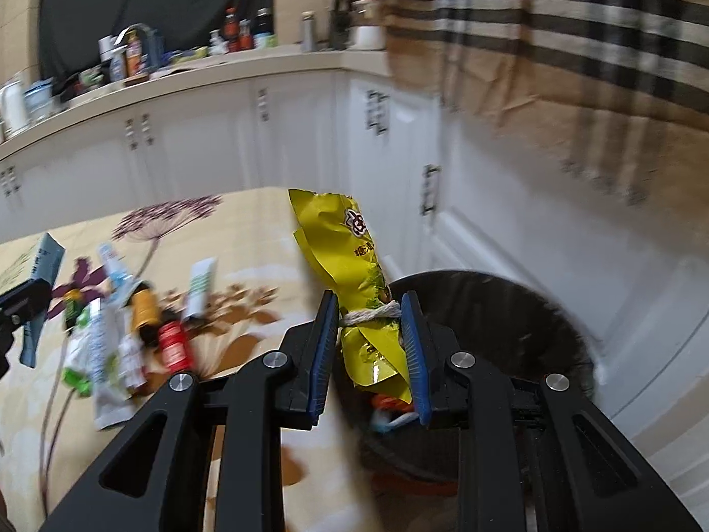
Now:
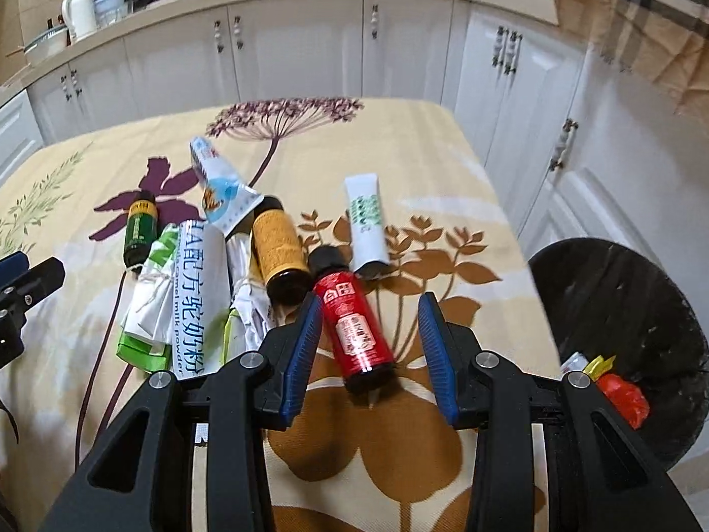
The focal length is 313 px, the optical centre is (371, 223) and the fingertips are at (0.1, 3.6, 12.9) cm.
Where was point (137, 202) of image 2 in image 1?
[70, 291]
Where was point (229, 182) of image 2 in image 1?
[121, 274]
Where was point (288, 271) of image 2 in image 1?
[145, 324]
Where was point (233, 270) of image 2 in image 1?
[120, 327]
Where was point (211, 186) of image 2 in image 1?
[111, 278]
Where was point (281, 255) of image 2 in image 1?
[142, 316]
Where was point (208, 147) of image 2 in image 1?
[111, 249]
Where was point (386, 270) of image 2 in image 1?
[205, 322]
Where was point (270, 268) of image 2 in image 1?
[137, 324]
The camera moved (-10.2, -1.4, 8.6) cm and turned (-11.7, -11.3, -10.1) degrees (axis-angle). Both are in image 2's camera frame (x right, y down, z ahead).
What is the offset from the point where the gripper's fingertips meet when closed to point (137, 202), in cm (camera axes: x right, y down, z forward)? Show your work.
Match in image 1: (70, 291)
Lens distortion: too large to triangulate
Depth by eye ~ 17.8 cm
Right of the camera ~ -16.8 cm
Down from the camera ~ -1.5 cm
Offset = (right, down, depth) - fingertips = (-16.8, -1.5, 17.8) - (0.1, 3.6, 12.9) = (-16.9, -5.1, 4.9) cm
Would the fingertips close on that exact spot? no
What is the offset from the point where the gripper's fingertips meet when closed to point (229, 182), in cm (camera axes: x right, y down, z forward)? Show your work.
Match in image 1: (121, 274)
Lens distortion: too large to triangulate
Depth by eye ~ 18.4 cm
Right of the camera ~ -9.0 cm
Down from the camera ~ -2.6 cm
Offset = (right, down, depth) - fingertips = (-9.0, -2.6, 18.4) - (0.1, 3.6, 12.9) = (-9.1, -6.2, 5.5) cm
Would the fingertips close on that exact spot? no
